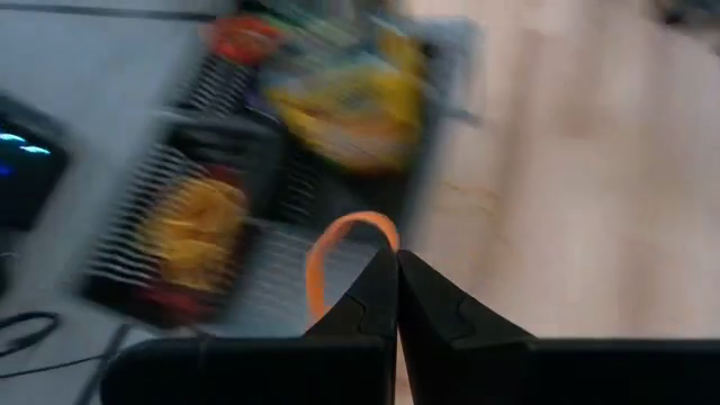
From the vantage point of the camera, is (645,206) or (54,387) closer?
(645,206)

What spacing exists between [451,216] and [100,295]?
1.063 feet

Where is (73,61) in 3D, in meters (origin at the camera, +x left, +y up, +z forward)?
(1.935, 0.968, 2.410)

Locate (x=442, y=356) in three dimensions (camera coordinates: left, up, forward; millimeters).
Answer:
(-13, -25, 61)

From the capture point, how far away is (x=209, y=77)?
0.339 metres

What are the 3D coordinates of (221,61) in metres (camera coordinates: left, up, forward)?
(0.134, 0.137, 0.343)

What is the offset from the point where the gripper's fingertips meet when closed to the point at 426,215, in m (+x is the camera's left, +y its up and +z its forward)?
(-0.061, 0.009, 0.298)

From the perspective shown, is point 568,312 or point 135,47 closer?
point 568,312

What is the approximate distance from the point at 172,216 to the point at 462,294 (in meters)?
0.278

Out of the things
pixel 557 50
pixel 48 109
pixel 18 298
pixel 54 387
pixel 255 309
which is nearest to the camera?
pixel 255 309

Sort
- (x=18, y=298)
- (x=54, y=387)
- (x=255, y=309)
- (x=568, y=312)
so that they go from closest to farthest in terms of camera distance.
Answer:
(x=255, y=309)
(x=568, y=312)
(x=54, y=387)
(x=18, y=298)

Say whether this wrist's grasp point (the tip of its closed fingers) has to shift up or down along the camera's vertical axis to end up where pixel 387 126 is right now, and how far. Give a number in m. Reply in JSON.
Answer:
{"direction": "up", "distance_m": 0.070}

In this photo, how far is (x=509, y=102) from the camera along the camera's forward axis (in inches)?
17.10

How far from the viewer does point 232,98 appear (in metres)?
0.355

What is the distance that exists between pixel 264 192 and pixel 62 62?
10.181 feet

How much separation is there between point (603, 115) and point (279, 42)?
0.350 m

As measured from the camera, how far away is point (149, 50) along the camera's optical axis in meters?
2.211

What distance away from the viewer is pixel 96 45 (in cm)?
241.8

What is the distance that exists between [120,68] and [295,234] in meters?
2.565

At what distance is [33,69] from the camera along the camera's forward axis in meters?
2.509

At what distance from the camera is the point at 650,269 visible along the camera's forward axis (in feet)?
1.069

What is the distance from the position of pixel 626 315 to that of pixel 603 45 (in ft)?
1.026

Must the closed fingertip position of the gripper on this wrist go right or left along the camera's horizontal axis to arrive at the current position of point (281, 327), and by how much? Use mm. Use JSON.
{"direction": "left", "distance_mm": 67}

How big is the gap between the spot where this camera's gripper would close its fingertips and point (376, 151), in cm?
16.0

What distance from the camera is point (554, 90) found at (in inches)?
16.67

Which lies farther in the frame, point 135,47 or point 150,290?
point 135,47

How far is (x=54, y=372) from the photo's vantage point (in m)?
1.440
